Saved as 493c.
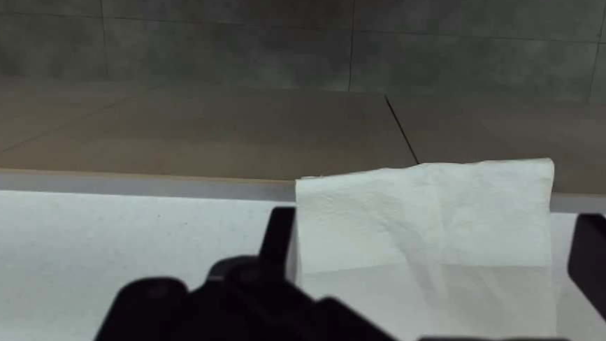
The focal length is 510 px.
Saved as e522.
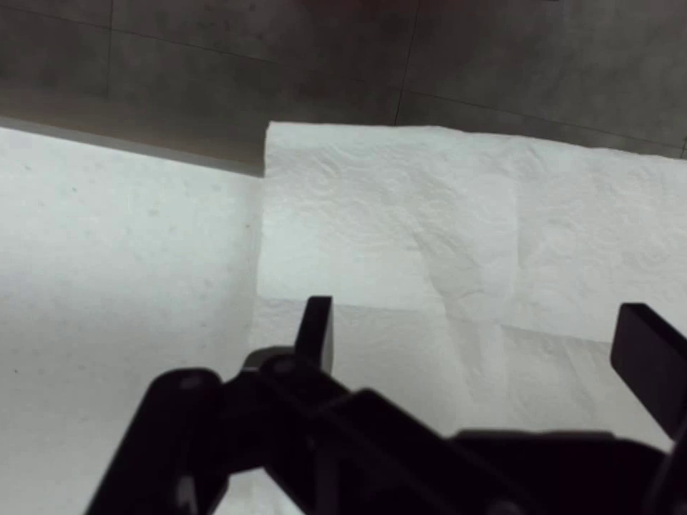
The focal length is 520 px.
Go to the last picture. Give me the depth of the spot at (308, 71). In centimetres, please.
approx. 108.8 centimeters

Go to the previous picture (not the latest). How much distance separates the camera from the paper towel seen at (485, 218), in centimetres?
approx. 41.9 centimeters

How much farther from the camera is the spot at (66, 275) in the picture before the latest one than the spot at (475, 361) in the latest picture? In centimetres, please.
21.6 centimeters

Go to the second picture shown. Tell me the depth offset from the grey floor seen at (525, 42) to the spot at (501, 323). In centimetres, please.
approx. -78.7 centimeters

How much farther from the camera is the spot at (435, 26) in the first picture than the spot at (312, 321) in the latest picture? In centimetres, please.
109.0 centimeters

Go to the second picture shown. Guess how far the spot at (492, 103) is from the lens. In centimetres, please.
approx. 107.7 centimeters

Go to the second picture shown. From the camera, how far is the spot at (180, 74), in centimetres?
approx. 110.9 centimeters

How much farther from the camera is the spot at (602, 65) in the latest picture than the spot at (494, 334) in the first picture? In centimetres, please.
59.4 centimeters

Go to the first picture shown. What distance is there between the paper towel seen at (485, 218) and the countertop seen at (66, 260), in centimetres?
approx. 36.8 centimeters

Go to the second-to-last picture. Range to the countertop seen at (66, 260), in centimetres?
approx. 47.2 centimeters

